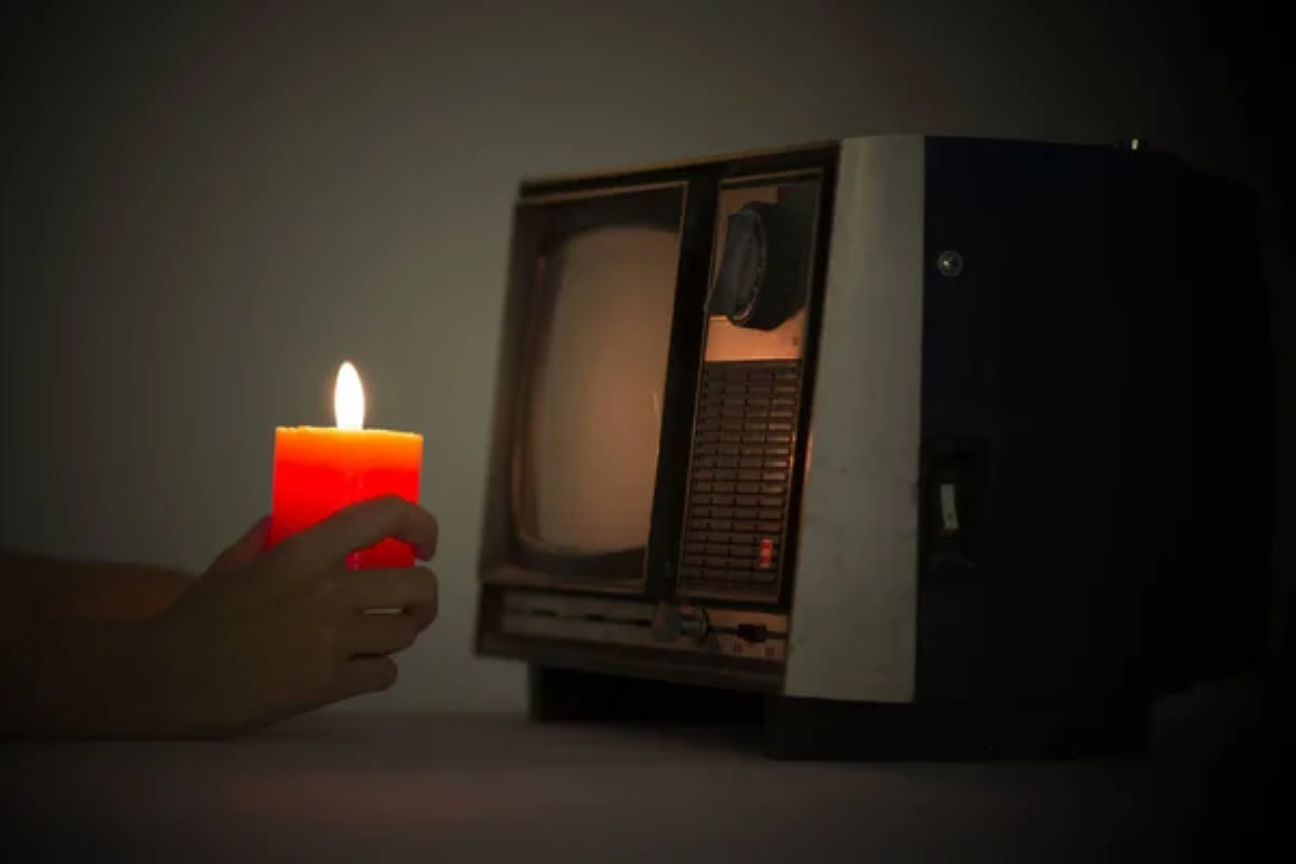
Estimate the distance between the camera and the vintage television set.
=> 1.38 metres.
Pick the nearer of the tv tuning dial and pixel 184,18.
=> The tv tuning dial.
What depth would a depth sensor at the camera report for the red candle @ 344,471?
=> 1.35 metres.
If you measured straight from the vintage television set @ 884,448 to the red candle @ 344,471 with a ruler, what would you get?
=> 0.25 metres.
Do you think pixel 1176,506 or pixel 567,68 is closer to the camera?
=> Pixel 1176,506.
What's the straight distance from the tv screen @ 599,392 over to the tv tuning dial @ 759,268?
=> 0.16 metres.
